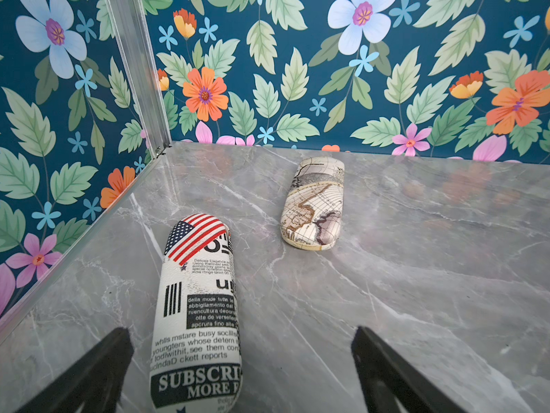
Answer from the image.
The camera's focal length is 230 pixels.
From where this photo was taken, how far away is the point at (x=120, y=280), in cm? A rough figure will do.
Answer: 22
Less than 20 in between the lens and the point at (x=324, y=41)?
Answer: yes
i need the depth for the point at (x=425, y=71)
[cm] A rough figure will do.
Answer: 37
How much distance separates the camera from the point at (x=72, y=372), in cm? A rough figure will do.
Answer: 6
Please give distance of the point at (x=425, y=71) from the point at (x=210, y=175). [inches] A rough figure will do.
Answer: 14
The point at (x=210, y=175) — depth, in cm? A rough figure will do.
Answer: 37
